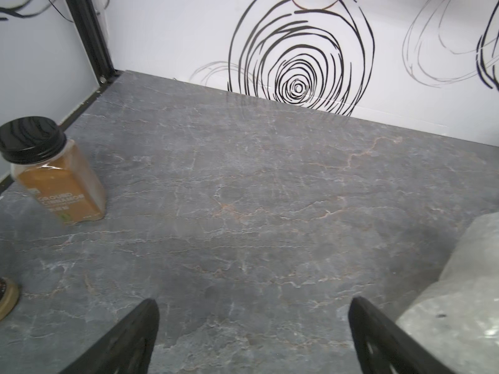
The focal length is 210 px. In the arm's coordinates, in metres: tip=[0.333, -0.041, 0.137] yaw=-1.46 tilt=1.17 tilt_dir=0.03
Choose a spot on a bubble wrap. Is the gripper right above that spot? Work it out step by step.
Bubble wrap: pixel (489, 291)
Spot straight below the gripper: (226, 342)
Offset right in the image ~ 0.213 m
Offset up in the image ~ 0.030 m
Image right, in the arm's axes = (cos(yaw), sin(yaw)) = (cos(-1.46), sin(-1.46)) = (0.111, -0.994)
Image up, in the arm's axes = (-sin(yaw), cos(yaw)) = (0.994, 0.111)
Move = offset right * image right + offset up * image up = 0.213 * (0.111, -0.994) + 0.030 * (0.994, 0.111) = (0.053, -0.208) m
Target = tip + move = (0.333, -0.041) + (0.053, -0.208) = (0.386, -0.249) m
Length of the move = sqrt(0.053**2 + (-0.208)**2) = 0.215 m
Lined up (within 0.02 m)? 0.215 >= 0.02, so no
